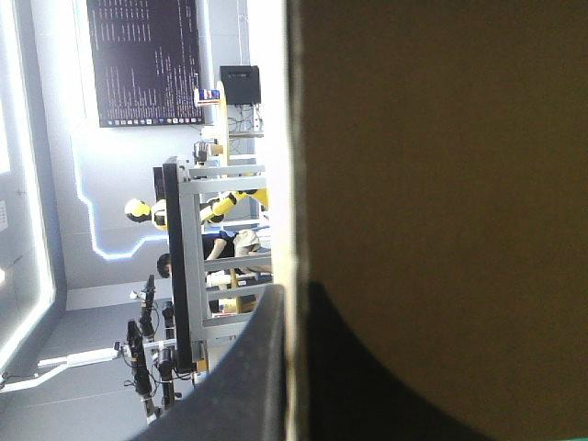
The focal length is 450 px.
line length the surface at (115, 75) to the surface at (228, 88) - 1.3 meters.
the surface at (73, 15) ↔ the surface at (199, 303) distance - 4.4 meters.
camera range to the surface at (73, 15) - 4.6 meters.
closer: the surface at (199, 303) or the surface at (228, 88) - The surface at (199, 303).
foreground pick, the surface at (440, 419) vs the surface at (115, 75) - The surface at (440, 419).
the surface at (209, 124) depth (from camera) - 5.0 meters.
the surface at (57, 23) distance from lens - 4.6 meters.
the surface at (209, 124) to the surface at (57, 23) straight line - 1.8 meters.
